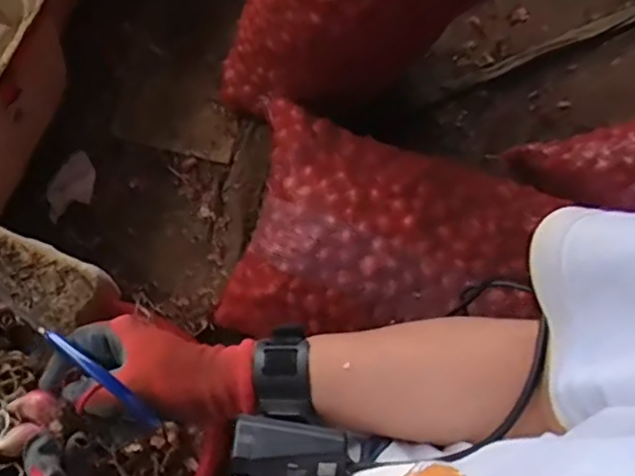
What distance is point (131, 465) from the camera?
104.8 cm

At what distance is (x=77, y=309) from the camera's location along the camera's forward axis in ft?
3.334

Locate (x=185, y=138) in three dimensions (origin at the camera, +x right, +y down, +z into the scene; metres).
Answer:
(-0.345, -0.260, 1.544)

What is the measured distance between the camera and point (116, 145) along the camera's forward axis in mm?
1466

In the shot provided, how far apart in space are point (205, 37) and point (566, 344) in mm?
1457

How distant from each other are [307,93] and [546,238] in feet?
3.623

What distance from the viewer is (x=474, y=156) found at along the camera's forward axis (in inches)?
70.73

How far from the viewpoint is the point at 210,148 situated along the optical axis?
1.554 meters

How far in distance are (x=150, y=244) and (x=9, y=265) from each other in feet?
1.458

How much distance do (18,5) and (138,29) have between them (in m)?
0.401

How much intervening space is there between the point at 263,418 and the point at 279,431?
1.3 centimetres

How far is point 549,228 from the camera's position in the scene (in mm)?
353

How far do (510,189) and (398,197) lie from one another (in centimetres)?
30.5

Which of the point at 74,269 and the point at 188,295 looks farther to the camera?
the point at 188,295

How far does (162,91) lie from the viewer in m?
1.555

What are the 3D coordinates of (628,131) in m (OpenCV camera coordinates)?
(0.779, -0.284, 1.778)

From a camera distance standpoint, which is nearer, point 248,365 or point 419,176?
point 248,365

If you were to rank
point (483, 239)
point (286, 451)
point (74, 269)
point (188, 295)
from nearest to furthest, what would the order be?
1. point (286, 451)
2. point (74, 269)
3. point (483, 239)
4. point (188, 295)

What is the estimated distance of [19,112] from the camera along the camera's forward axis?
46.50 inches

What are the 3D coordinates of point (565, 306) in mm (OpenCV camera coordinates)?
(121, 33, 347)

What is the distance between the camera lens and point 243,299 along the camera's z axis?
128.3cm

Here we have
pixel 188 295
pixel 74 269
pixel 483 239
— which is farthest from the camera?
pixel 188 295
